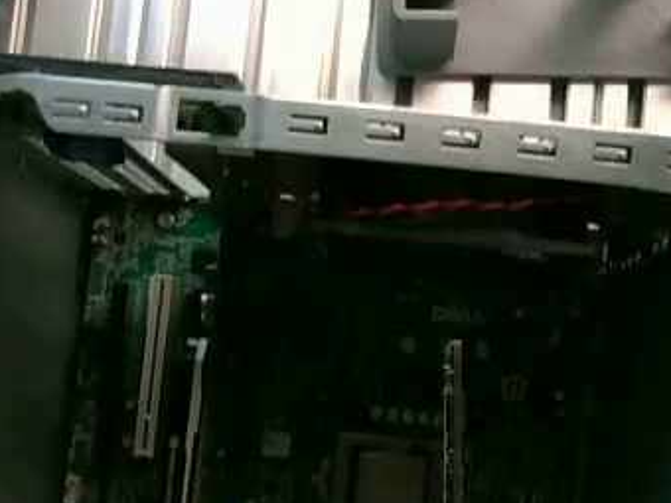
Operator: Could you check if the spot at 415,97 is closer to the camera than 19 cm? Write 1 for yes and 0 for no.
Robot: 0
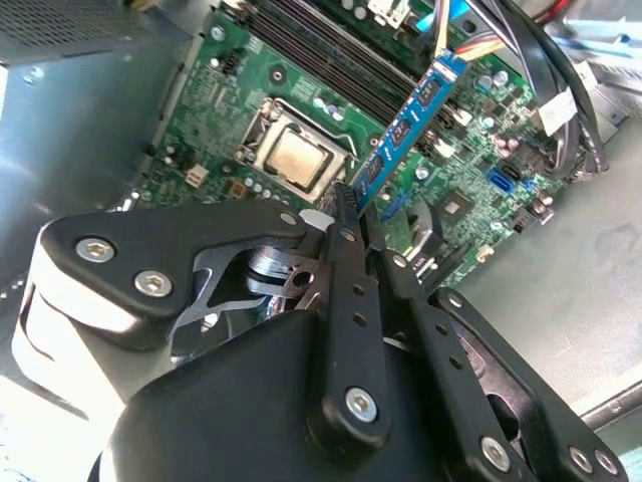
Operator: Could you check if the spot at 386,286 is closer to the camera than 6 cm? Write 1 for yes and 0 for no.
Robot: 0
